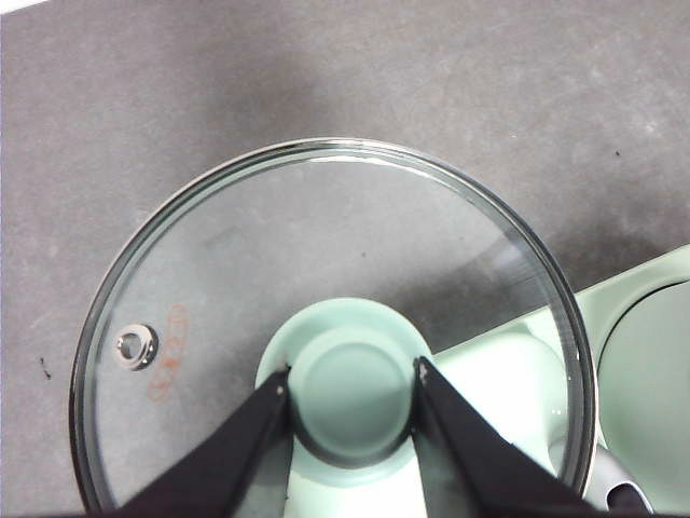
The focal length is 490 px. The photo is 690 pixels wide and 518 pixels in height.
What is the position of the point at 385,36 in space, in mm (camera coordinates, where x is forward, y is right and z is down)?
(408, 27, -185)

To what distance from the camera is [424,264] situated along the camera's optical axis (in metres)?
0.368

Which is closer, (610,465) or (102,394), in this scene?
(102,394)

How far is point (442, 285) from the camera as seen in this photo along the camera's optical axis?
1.199ft

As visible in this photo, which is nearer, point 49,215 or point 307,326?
point 307,326

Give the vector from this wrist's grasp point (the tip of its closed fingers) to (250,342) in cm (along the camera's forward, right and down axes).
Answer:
(22.5, -7.4, 2.9)

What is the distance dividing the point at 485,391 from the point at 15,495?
30.7cm

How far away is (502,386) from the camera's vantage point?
26.3 cm

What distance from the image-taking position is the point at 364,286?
14.23 inches

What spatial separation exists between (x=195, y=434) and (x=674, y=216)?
39.5cm

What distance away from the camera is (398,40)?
0.407m

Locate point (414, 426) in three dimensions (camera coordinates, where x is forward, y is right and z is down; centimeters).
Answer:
(11.4, 1.4, 3.9)

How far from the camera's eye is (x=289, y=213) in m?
0.367

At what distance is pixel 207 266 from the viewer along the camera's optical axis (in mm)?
354

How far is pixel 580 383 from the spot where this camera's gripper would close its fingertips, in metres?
0.079

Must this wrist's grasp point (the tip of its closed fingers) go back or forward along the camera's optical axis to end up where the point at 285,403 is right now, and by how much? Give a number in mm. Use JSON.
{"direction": "back", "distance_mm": 20}

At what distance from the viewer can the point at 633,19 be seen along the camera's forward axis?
0.425m

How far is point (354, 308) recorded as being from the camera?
0.120 metres

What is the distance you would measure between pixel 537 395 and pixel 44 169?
1.213ft

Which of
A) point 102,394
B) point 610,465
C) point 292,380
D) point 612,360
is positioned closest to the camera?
point 292,380

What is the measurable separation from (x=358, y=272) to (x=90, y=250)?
0.636 feet

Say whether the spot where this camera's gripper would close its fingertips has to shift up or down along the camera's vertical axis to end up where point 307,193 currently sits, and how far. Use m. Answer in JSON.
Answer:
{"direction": "up", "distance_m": 0.080}

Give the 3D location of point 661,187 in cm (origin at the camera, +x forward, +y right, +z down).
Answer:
(39.3, 24.6, -5.8)

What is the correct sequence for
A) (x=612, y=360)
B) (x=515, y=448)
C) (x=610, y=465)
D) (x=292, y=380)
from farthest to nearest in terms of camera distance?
(x=612, y=360)
(x=610, y=465)
(x=292, y=380)
(x=515, y=448)

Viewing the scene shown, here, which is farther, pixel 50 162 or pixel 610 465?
pixel 50 162

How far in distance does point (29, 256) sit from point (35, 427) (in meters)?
0.118

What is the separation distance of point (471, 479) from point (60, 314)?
34.8 cm
